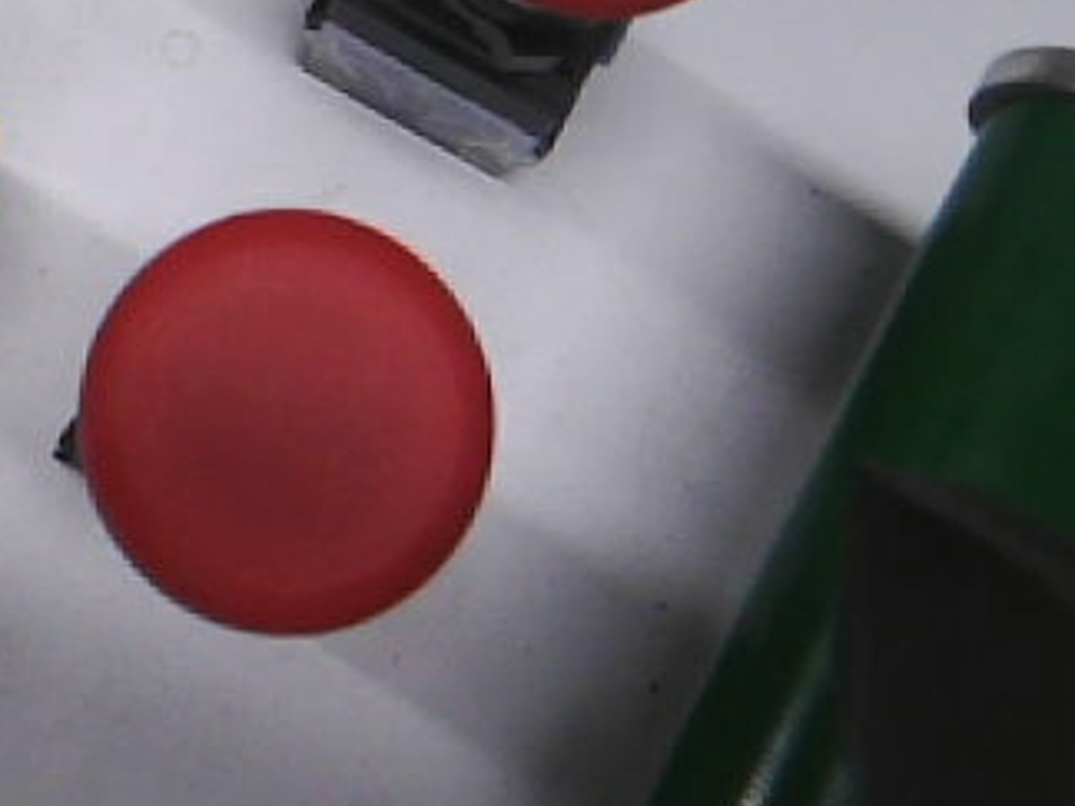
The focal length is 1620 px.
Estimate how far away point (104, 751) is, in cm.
21.1
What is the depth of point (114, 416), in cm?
14.6
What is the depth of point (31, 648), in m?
0.21
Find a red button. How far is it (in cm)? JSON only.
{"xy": [283, 429], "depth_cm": 14.6}
